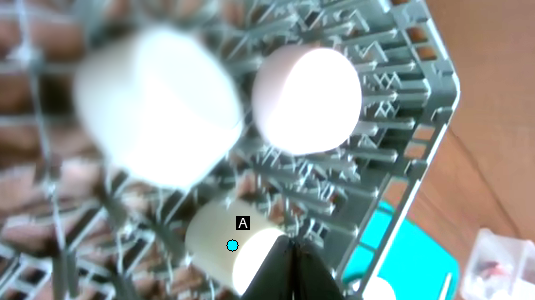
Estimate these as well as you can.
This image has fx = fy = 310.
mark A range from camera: 24.4 centimetres
